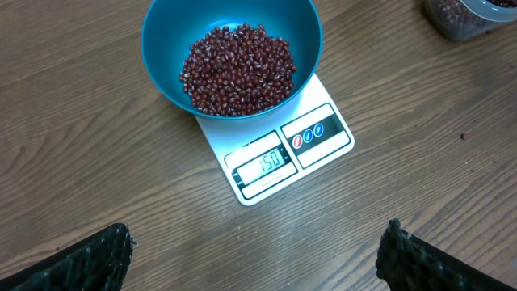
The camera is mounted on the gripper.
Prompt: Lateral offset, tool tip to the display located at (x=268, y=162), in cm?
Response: 1.1 right

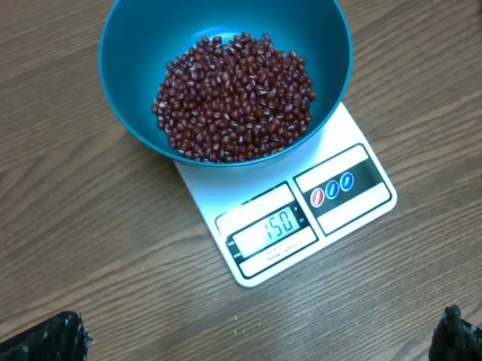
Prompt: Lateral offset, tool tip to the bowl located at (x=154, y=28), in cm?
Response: 8.5 left

